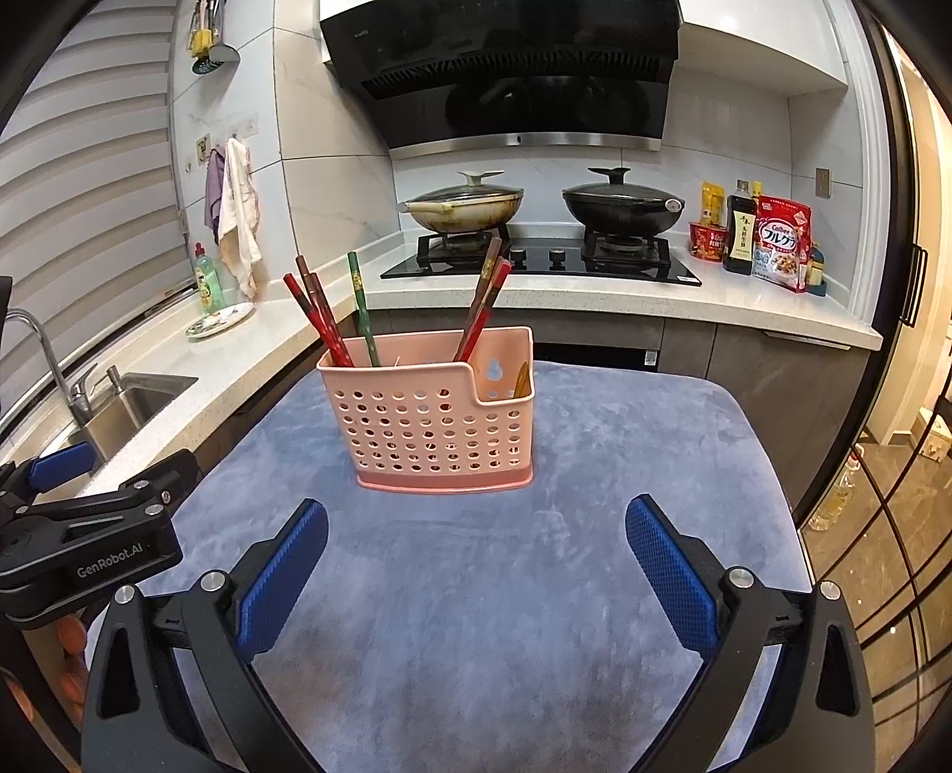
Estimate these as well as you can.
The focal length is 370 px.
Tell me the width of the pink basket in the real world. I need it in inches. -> roughly 7.1 inches
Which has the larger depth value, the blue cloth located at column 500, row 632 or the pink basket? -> the pink basket
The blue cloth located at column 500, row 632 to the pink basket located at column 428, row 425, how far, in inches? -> roughly 7.3 inches
